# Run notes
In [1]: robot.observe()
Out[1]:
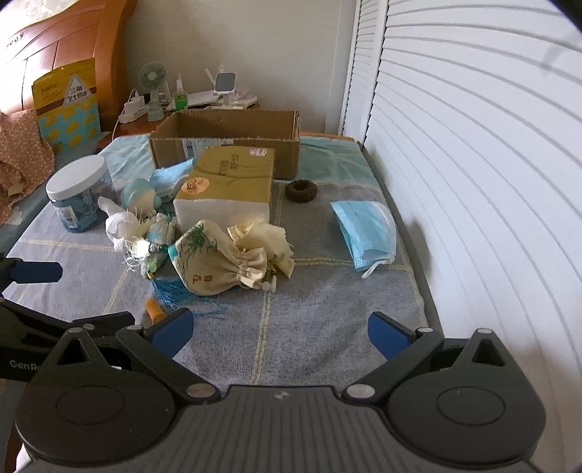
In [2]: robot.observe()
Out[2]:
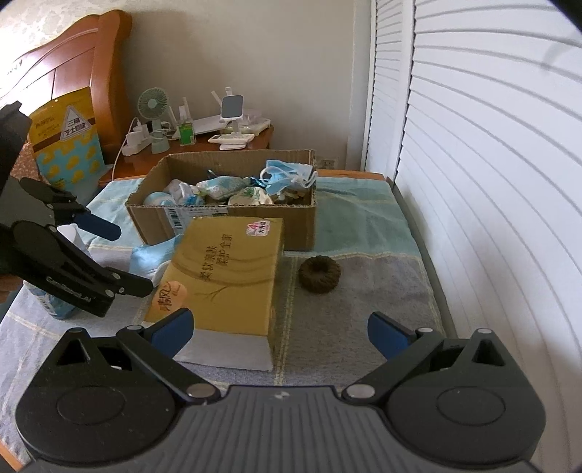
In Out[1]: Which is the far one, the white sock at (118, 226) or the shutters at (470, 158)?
the white sock
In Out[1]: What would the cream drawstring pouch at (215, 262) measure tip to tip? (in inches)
3.2 inches
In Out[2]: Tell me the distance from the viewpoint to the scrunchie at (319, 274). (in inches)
10.8 inches
